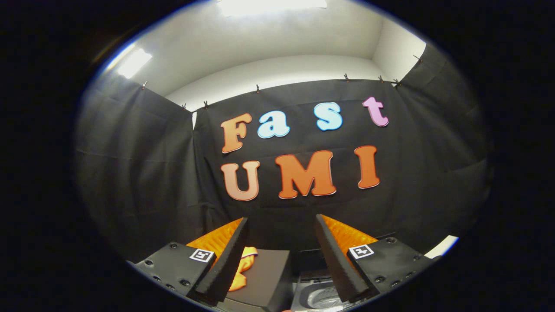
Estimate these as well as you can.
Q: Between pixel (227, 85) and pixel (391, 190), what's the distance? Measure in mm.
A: 1900
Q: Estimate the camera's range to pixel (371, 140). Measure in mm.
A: 830
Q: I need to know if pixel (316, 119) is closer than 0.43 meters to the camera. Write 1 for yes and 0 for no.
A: 0
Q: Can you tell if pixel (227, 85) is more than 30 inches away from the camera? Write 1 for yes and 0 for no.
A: 1
